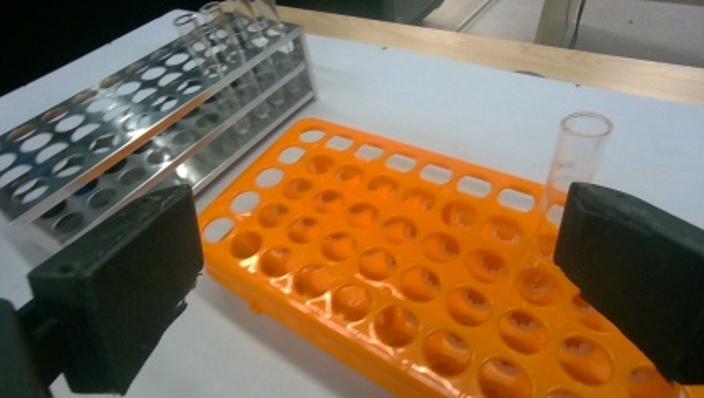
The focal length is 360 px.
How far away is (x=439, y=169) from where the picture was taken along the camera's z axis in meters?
0.217

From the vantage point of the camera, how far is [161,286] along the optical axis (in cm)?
7.2

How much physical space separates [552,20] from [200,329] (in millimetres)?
1602

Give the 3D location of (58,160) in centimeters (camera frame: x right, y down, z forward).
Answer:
(-18.0, -2.4, 22.0)

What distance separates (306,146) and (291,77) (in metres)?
0.114

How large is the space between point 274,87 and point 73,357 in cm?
28.1

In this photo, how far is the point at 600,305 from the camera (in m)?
0.077

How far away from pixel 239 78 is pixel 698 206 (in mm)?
327

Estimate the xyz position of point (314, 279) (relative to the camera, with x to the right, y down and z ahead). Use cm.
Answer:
(-1.8, 3.9, 17.3)

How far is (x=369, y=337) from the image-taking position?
0.149 meters

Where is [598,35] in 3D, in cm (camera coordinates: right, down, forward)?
(113.8, -75.2, 164.9)

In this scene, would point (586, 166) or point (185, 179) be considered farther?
point (185, 179)

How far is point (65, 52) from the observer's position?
2.279ft

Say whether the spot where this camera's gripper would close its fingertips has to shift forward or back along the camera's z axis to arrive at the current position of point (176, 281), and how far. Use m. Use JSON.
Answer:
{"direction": "back", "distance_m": 0.035}

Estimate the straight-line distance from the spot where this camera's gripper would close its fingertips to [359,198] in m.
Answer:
0.089

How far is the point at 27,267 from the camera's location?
0.263 m

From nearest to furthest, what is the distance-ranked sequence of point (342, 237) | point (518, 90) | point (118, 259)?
point (118, 259) < point (342, 237) < point (518, 90)

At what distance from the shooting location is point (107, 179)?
245 mm

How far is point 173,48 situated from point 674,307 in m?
0.353

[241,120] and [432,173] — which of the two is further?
[241,120]

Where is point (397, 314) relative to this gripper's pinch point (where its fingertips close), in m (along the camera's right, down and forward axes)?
(0.011, 0.043, 0.043)

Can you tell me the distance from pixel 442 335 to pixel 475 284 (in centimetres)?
2.8

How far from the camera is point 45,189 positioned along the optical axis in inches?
8.01

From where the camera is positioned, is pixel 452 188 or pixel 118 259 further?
pixel 452 188

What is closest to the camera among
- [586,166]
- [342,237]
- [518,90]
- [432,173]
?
[586,166]

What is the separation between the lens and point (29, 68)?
653mm

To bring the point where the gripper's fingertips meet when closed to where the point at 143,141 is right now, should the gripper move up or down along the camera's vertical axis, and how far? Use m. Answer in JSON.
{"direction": "up", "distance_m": 0.043}
